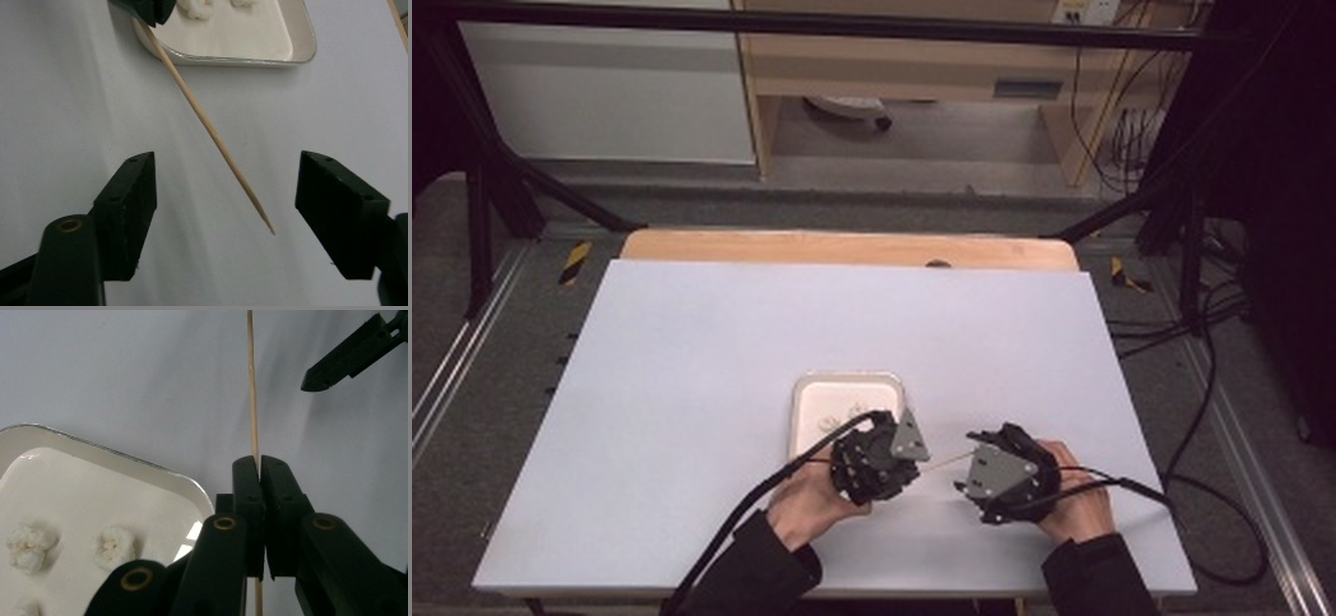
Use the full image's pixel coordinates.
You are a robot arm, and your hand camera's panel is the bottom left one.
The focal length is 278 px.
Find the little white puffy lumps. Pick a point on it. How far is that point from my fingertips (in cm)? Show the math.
Where the fingertips would meet: pixel (252, 481), depth ≈ 11.4 cm
Little white puffy lumps: pixel (31, 542), depth ≈ 14.4 cm
Ahead = object depth − fingertip depth = 14.4 − 11.4 = 3.0 cm
Right of the fingertips ≈ -11.3 cm
Down from the fingertips ≈ 3.4 cm
Total distance = √(ahead² + right² + down²) = √(3.0² + (-11.3)² + 3.4²) = 12.2 cm
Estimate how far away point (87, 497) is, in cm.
16.0
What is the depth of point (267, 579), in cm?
13.9
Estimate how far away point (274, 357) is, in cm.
18.2
